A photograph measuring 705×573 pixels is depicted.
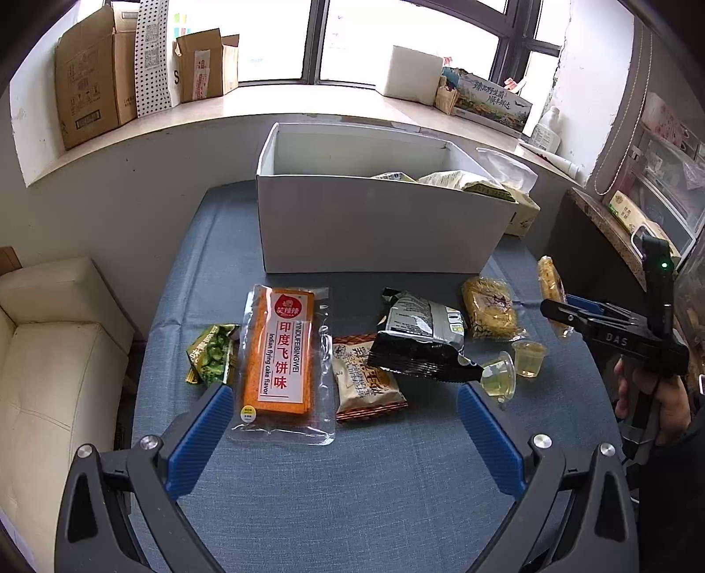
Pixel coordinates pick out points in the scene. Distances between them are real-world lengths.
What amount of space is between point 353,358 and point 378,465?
93 mm

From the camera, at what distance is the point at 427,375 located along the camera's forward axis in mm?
207

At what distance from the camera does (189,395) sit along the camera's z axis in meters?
0.20

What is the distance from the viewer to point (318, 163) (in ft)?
1.27

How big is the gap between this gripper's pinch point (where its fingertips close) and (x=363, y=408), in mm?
92

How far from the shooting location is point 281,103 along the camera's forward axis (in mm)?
404

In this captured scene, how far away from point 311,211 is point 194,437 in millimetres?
216

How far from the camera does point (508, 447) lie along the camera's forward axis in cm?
6.5

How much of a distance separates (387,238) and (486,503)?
282 millimetres

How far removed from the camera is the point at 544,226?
1.957 feet

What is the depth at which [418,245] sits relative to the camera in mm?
294

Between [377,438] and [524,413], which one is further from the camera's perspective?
[524,413]

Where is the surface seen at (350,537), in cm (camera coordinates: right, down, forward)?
(0.2, 17.4, 14.8)

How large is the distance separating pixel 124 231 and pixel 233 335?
19.50 inches

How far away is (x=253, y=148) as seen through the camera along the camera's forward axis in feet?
1.25

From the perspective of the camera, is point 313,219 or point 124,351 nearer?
point 313,219

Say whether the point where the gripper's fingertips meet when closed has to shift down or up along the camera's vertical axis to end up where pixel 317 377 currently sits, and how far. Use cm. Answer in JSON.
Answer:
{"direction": "down", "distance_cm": 2.7}

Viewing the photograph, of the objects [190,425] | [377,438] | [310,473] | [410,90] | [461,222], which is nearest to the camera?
[190,425]

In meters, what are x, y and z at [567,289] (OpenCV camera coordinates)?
(0.944, -0.070, 0.879)

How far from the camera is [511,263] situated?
0.38 metres

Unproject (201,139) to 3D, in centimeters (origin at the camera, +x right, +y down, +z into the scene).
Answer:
(-24.6, -28.0, 34.3)

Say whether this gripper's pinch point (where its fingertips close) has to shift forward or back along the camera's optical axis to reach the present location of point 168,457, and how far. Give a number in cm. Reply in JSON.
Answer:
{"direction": "back", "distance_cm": 7.3}

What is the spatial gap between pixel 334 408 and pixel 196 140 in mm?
456

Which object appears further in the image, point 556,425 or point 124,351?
point 124,351

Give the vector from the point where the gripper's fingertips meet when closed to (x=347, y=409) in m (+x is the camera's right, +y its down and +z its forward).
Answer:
(0.000, 0.048, 0.076)

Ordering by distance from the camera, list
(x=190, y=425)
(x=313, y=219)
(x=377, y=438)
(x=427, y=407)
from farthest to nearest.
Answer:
(x=313, y=219) → (x=427, y=407) → (x=377, y=438) → (x=190, y=425)

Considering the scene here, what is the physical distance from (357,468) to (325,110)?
1.635 feet
